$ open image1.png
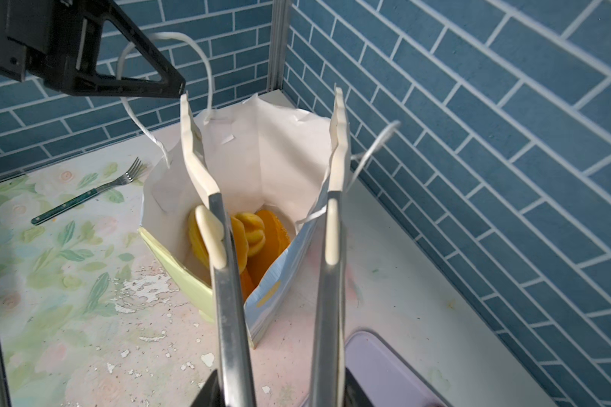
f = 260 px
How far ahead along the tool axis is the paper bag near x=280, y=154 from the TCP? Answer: Around 28.8 centimetres
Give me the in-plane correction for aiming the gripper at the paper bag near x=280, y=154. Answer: 1.0 centimetres right, 2.4 centimetres up
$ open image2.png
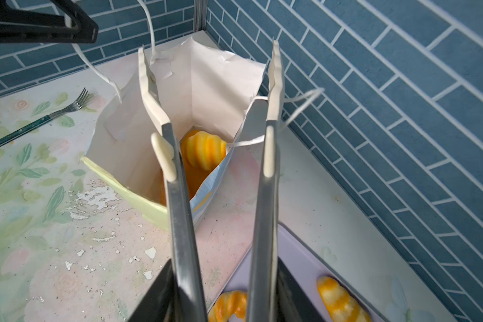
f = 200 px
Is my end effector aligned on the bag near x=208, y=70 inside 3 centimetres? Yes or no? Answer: No
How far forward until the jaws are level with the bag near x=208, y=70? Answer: Around 24.8 centimetres
